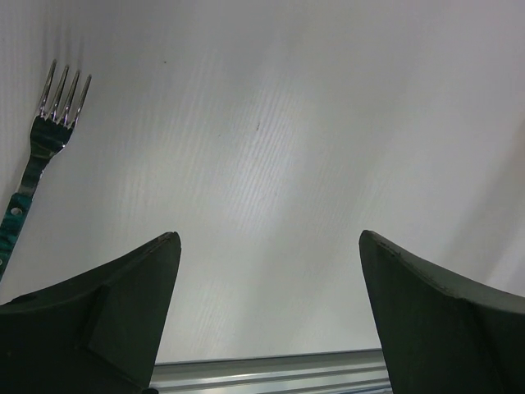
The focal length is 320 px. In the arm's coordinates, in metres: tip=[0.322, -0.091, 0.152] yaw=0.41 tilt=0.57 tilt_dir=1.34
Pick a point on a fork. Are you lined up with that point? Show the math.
Fork: at (40, 148)
Where the gripper would land: (212, 158)
Offset right in the picture ≈ -0.118 m
Offset up in the picture ≈ 0.022 m
Picture right, in the arm's axes = (cos(yaw), sin(yaw)) = (cos(0.41), sin(0.41)) = (0.917, 0.399)
Picture up, in the arm's axes = (-sin(yaw), cos(yaw)) = (-0.399, 0.917)
Move = offset right × picture right + offset up × picture up = -0.118 × (0.917, 0.399) + 0.022 × (-0.399, 0.917) = (-0.117, -0.027) m
Target = tip + move = (0.322, -0.091) + (-0.117, -0.027) = (0.205, -0.118) m
Length of the move = √((-0.117)² + (-0.027)²) = 0.120 m
Lined up (within 0.02 m)? 0.120 ≥ 0.02, so no
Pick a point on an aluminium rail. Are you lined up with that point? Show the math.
Aluminium rail: at (263, 368)
Where the gripper would land: (212, 158)
Offset right in the picture ≈ 0.045 m
Offset up in the picture ≈ -0.291 m
Picture right, in the arm's axes = (cos(yaw), sin(yaw)) = (cos(0.41), sin(0.41)) = (0.917, 0.399)
Picture up, in the arm's axes = (-sin(yaw), cos(yaw)) = (-0.399, 0.917)
Move = offset right × picture right + offset up × picture up = 0.045 × (0.917, 0.399) + (-0.291) × (-0.399, 0.917) = (0.157, -0.249) m
Target = tip + move = (0.322, -0.091) + (0.157, -0.249) = (0.479, -0.340) m
Length of the move = √(0.157² + (-0.249)²) = 0.294 m
Lined up (within 0.02 m)? 0.294 ≥ 0.02, so no
